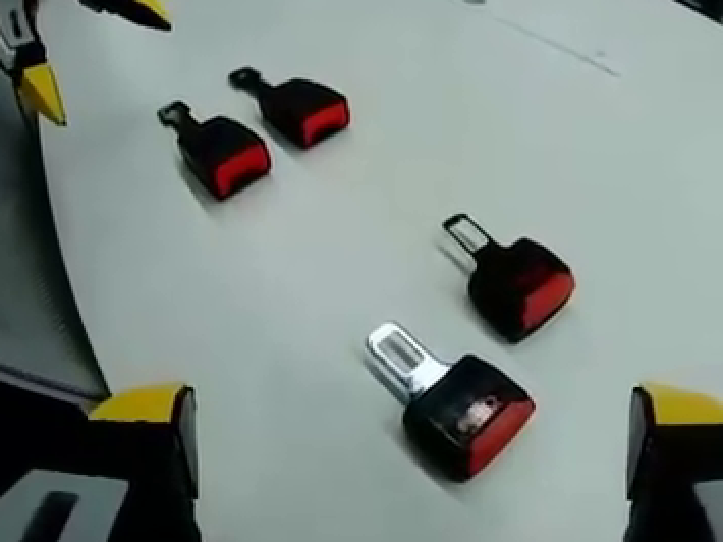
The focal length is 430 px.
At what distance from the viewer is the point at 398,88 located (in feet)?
1.32

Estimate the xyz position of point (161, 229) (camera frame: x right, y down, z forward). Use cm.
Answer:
(-14.5, -2.6, 28.8)

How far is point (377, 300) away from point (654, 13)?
949 millimetres

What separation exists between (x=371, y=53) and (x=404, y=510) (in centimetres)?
44.8

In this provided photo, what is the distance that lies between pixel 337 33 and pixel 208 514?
0.52 metres

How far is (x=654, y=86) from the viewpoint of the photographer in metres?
0.45

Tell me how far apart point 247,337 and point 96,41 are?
0.58 m

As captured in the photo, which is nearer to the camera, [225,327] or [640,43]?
[225,327]

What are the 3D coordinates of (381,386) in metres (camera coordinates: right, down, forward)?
(0.010, 0.062, 0.225)

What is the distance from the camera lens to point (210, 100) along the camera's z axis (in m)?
0.39

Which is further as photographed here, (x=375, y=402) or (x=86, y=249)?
(x=86, y=249)

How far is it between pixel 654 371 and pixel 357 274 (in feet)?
0.66

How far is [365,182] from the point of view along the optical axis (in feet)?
1.05

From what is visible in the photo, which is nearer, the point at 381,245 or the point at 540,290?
the point at 540,290

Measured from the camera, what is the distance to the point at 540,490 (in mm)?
187

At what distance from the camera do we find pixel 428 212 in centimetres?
30.2

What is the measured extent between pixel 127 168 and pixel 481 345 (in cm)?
31.2

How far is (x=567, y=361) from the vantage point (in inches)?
9.05

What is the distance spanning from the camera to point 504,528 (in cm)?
17.6

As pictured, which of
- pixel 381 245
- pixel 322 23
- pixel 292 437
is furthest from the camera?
pixel 322 23

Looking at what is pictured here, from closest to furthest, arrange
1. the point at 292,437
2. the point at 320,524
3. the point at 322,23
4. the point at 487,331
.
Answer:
the point at 320,524, the point at 292,437, the point at 487,331, the point at 322,23

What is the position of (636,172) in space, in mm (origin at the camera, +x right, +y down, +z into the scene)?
(256, -85, 336)

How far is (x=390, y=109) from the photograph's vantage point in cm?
38.0
